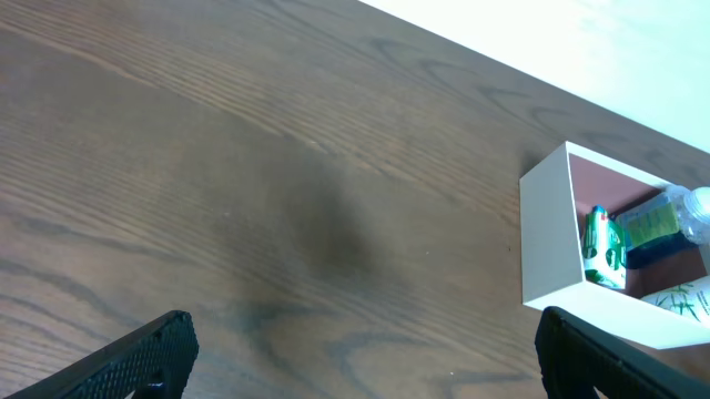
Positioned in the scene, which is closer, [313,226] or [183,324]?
[183,324]

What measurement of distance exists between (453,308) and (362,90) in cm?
31.8

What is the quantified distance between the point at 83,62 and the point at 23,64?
54mm

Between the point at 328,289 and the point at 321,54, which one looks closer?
the point at 328,289

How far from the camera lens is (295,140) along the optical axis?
443 mm

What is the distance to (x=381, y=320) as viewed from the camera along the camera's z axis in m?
0.366

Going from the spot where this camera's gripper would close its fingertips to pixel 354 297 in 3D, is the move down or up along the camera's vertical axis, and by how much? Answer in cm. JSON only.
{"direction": "down", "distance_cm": 6.7}

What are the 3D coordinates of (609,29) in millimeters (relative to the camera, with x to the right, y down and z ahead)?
(393, -267, 557)

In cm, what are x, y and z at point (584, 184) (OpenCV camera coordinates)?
(30.3, -2.1, 48.0)

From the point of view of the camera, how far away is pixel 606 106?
0.663 m

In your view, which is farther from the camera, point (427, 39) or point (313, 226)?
point (427, 39)

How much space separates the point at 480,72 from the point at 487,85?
0.030 metres

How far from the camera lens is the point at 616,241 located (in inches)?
17.77

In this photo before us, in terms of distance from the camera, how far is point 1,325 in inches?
11.04

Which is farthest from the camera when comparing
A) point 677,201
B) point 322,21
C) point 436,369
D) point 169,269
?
point 322,21

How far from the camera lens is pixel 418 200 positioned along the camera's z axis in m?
0.451

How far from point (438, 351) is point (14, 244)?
15.80 inches

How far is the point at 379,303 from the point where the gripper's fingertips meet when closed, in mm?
290

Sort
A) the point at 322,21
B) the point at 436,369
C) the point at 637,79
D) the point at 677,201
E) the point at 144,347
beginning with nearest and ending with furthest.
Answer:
the point at 144,347
the point at 436,369
the point at 677,201
the point at 322,21
the point at 637,79

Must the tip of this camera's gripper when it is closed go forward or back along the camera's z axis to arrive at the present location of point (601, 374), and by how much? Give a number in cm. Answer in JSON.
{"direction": "back", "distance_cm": 2.5}

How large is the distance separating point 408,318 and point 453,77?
402mm

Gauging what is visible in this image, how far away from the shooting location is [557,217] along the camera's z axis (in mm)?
408

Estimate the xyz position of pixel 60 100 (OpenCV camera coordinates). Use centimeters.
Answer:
(-32.1, -10.7, 38.4)

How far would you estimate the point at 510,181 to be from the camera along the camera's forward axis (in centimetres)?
51.2

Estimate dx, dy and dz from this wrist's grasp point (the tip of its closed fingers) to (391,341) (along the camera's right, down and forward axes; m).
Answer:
(0.033, 0.108, 0.264)

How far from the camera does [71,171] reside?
351 millimetres

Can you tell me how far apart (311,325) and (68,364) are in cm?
19.4
